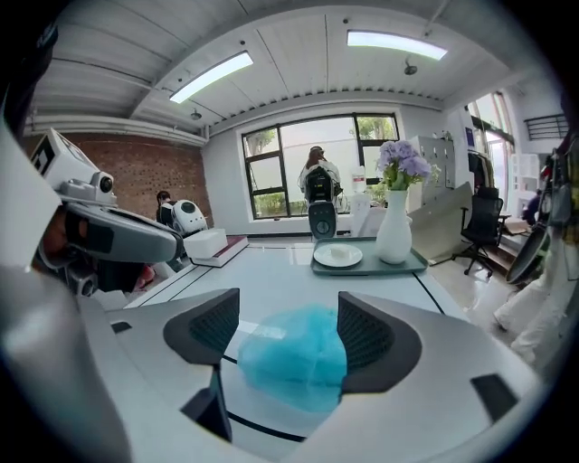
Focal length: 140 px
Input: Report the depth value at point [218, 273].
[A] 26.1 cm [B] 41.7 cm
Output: [B] 41.7 cm
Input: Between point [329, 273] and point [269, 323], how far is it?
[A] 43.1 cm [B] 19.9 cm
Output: [B] 19.9 cm
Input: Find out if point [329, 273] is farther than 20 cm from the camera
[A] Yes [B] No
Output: [A] Yes
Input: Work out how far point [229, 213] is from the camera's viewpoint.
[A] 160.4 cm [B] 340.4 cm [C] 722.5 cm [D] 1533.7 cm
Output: [B] 340.4 cm
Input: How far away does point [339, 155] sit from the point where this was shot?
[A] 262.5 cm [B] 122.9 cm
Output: [A] 262.5 cm
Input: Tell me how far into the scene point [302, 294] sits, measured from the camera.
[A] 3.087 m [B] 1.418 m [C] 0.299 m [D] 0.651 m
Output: [C] 0.299 m
